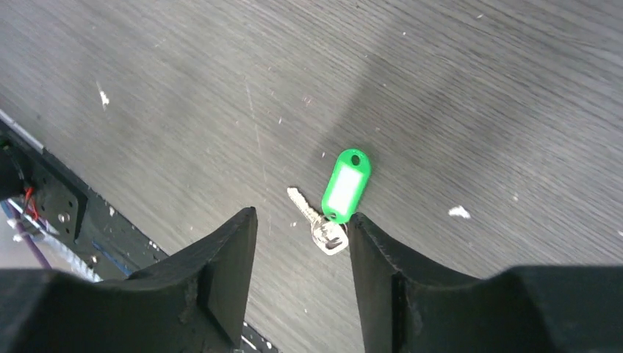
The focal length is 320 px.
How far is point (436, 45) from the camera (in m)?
0.150
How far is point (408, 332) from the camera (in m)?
0.067
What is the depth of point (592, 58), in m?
0.129
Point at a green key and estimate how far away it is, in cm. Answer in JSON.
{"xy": [353, 167], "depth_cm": 17.5}
